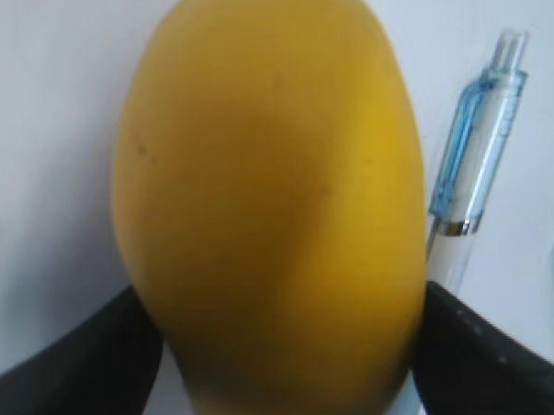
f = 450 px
* **the spot at (28, 143) depth beyond the spot at (245, 213) (centimeters):** 3.5
* **the spot at (163, 400) depth beyond the spot at (136, 298) (centimeters):** 3.7
* **the spot at (429, 137) depth beyond the spot at (30, 59) (centimeters):** 3.4
* **distance from the spot at (429, 137) to the spot at (163, 400) (centimeters):** 11.4
* **camera range to the spot at (446, 209) (centimeters):** 14.2
* **straight-line distance the spot at (136, 298) to the spot at (245, 213) (centimeters):** 4.5
* **the spot at (28, 143) → the spot at (30, 59) length (centimeters):** 2.0
